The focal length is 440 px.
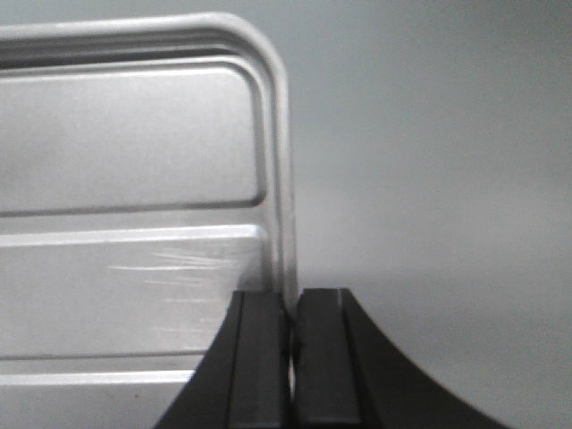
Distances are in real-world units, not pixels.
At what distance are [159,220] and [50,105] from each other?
0.128 ft

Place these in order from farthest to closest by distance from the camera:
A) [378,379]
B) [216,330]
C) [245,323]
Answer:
1. [216,330]
2. [245,323]
3. [378,379]

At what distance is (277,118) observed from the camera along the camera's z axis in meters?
0.10

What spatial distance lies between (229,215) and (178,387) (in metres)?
0.05

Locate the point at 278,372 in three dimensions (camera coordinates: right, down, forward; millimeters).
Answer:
(-1, 30, 78)

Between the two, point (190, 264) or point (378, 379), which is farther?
point (190, 264)

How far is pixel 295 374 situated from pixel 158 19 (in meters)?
0.08

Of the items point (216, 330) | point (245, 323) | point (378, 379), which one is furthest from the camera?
point (216, 330)

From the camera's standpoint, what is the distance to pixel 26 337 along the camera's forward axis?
12.5 centimetres

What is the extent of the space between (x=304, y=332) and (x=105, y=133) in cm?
7.1

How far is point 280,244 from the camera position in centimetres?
11.2

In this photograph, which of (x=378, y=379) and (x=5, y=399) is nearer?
(x=378, y=379)

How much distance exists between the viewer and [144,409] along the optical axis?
12.3 centimetres

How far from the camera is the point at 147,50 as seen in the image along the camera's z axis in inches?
4.06

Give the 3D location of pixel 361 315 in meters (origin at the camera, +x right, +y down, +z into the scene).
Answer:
(0.016, 0.025, 0.096)

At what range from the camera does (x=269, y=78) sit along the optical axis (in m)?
0.10

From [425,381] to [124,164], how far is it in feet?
0.27

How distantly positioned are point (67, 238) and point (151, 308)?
0.03 metres

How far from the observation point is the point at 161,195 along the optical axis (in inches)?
4.42

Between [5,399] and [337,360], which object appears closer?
[337,360]

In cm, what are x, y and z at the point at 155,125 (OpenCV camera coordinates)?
(-3.2, -1.8, 10.9)

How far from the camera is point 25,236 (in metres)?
0.12

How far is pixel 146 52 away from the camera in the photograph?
103 millimetres
